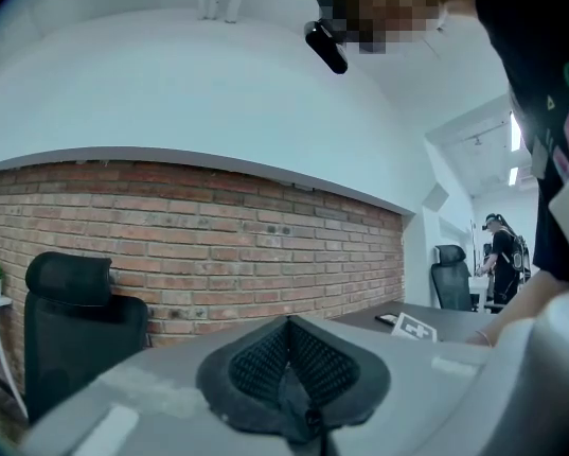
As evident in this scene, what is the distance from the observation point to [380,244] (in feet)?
3.291

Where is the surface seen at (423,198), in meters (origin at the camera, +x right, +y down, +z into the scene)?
(1.104, -0.238, 1.038)

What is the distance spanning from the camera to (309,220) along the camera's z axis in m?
0.788

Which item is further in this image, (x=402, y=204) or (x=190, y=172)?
(x=402, y=204)

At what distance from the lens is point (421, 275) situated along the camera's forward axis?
0.982 metres

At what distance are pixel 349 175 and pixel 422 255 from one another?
895mm

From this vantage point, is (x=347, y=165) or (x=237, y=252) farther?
(x=347, y=165)

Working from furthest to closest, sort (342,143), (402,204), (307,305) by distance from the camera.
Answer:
(402,204), (342,143), (307,305)

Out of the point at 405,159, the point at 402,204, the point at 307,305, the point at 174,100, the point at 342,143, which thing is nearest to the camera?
the point at 174,100

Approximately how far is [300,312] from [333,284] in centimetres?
22.5

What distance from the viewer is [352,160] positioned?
801 millimetres

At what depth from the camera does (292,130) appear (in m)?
0.660

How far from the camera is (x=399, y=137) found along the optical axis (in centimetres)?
120.0

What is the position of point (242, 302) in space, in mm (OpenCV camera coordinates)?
(-169, 300, 592)

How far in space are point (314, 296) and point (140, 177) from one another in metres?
0.929

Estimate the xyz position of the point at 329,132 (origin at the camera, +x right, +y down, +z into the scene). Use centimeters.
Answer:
(23.5, -50.7, 76.0)

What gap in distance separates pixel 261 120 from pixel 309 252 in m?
0.634

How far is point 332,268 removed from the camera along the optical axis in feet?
2.613

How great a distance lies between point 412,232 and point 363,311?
0.773 m

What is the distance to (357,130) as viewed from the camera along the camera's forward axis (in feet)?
2.901

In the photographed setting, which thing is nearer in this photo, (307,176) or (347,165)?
(307,176)

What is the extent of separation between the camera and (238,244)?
0.628m

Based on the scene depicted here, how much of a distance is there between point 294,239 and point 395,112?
1.842 metres
